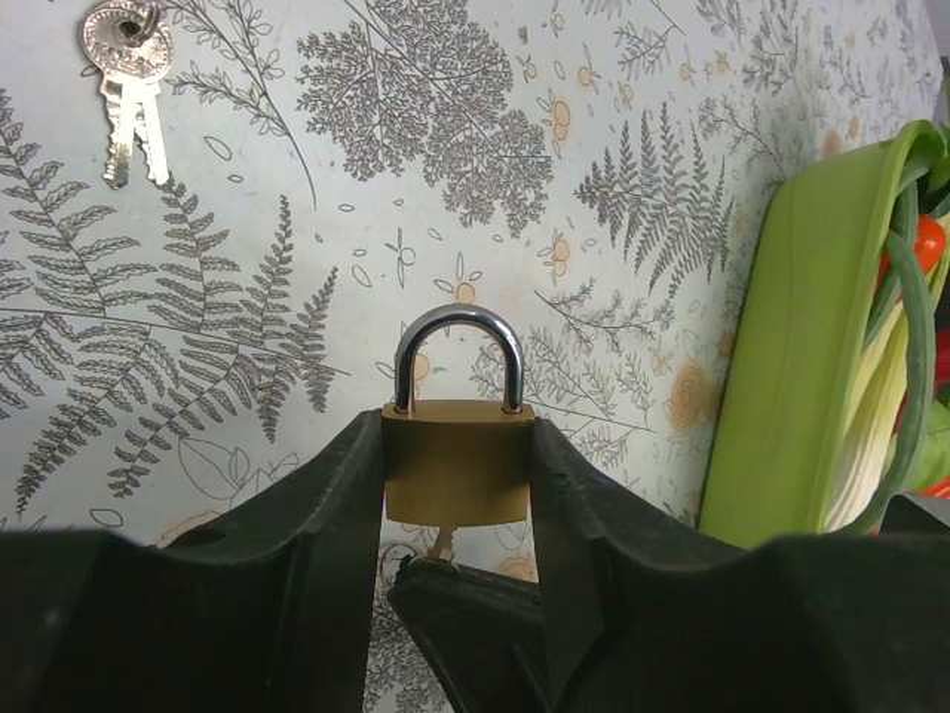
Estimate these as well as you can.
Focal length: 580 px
1. Is the brass padlock small enough across to fit a 7 centimeters opening?
Yes.
2. Tell me the actual length of the brass padlock. [cm]
Approximately 5.6 centimeters.
3. From the brass padlock seen at <456, 456>, how far is the small silvery key seen at <126, 40> in cm?
Approximately 13.5 centimeters.
